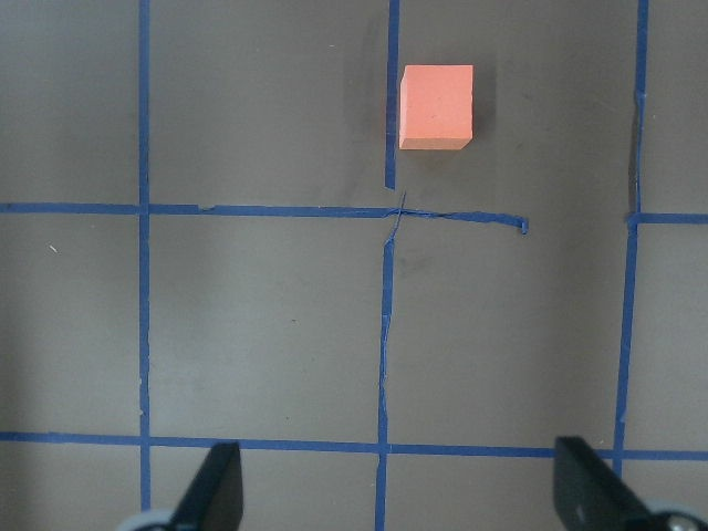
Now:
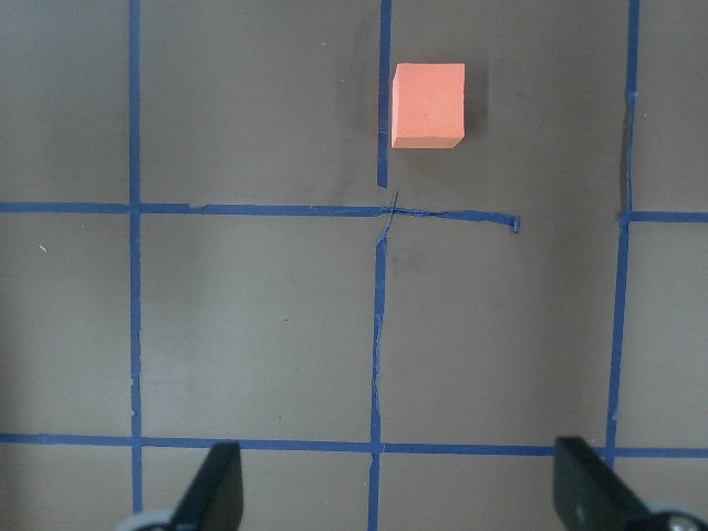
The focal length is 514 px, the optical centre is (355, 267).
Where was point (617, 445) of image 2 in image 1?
[625, 447]
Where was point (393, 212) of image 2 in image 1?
[401, 214]
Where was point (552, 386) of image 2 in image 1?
[560, 388]
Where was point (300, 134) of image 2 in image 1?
[308, 135]
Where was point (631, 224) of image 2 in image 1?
[639, 225]
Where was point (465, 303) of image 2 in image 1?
[472, 304]
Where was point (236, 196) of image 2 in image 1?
[244, 197]
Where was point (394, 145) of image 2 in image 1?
[402, 146]
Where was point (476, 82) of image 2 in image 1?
[484, 83]
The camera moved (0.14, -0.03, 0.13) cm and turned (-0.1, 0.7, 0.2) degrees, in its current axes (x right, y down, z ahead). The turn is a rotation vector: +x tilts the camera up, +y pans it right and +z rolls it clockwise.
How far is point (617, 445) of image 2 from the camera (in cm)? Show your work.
Same point in image 1: (625, 447)
Lens distortion: small
Without the rotation = (625, 447) rotated by (0.1, -0.7, -0.2) degrees = (617, 444)
Shift in y = 444 − 445 = -1 px, too small to triangulate
Depth by eye ≈ 51.0 cm
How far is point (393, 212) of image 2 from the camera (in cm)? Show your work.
Same point in image 1: (401, 214)
Lens distortion: small
Without the rotation = (401, 214) rotated by (0.1, -0.7, -0.2) degrees = (394, 213)
Shift in x = 394 − 393 = 1 px, too small to triangulate
Depth by eye ≈ 49.6 cm
